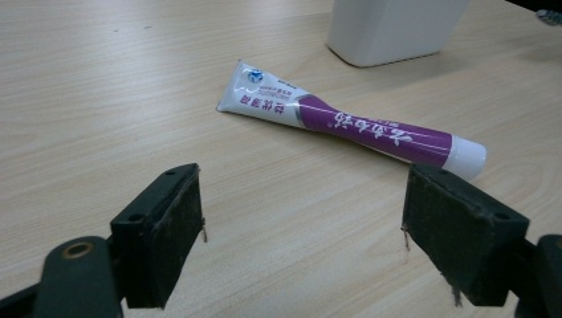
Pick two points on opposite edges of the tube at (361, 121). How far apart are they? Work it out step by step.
Actual size ≈ 19.0 cm
Edges: (228, 85), (485, 156)
Size in the image = sqrt((485 - 228)^2 + (156 - 85)^2) = 267 px
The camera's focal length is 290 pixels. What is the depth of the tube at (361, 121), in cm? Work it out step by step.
Depth = focal length * actual size / size in the image = 290 * 19.0 / 267 = 20.6 cm
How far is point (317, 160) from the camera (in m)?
0.208
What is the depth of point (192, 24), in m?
0.359
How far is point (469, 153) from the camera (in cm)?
19.0
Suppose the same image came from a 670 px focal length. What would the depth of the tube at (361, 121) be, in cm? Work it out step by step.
Depth = focal length * actual size / size in the image = 670 * 19.0 / 267 = 47.7 cm
